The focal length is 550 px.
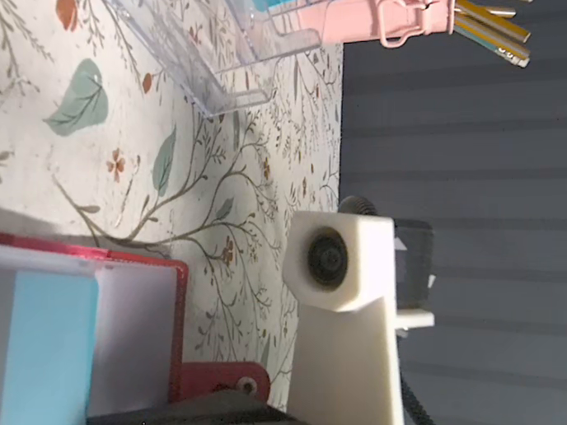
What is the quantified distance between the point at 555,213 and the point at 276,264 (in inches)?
17.43

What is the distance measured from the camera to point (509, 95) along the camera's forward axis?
744 millimetres

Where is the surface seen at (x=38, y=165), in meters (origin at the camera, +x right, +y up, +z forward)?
(-0.067, 0.012, 0.141)

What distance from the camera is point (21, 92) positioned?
0.441 feet

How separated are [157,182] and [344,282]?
79mm

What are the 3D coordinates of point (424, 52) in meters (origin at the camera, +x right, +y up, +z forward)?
(0.173, 0.193, 0.770)

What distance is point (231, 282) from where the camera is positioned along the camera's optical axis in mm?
308

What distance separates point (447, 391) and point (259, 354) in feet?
1.406

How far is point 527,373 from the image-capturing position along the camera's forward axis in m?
0.703

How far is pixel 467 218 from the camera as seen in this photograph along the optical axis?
2.410 ft

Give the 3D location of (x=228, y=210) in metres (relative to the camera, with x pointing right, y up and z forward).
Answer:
(-0.032, 0.001, 0.298)

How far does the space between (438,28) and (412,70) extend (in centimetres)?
31.5

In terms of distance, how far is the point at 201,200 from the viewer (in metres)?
0.261

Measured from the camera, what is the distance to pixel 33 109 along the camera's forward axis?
13.9cm

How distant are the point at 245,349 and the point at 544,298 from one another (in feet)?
1.621

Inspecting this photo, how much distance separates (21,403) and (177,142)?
13.8 centimetres

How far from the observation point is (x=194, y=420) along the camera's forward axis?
0.537 ft

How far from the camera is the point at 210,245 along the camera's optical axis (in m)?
0.274
